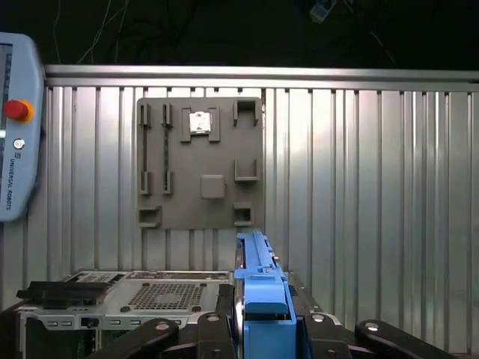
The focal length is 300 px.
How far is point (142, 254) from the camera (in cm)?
49.6
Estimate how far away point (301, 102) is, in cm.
50.3
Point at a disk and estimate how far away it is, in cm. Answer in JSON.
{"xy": [261, 278], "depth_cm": 13.5}
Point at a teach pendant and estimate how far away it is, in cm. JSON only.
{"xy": [15, 127], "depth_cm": 45.6}
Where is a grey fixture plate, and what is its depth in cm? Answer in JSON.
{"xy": [198, 164], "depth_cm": 48.9}
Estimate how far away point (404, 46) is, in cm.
134.4
